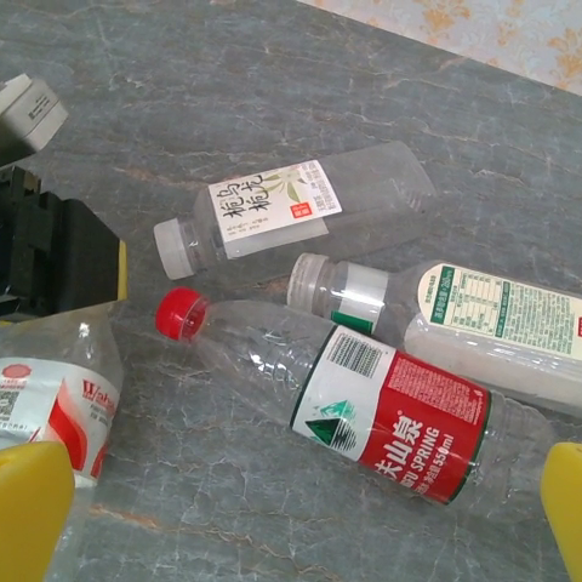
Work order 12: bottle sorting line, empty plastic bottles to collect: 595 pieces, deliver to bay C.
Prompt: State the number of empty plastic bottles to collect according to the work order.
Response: 595 pieces

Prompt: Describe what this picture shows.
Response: Several clear plastic bottles with printed labels lie on a grey, stone-patterned surface, with yellow and black gripper parts at the edges of the view.

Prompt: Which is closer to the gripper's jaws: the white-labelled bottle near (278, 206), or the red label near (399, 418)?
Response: the red label

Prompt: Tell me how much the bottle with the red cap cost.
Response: I can't tell its price from the photo.

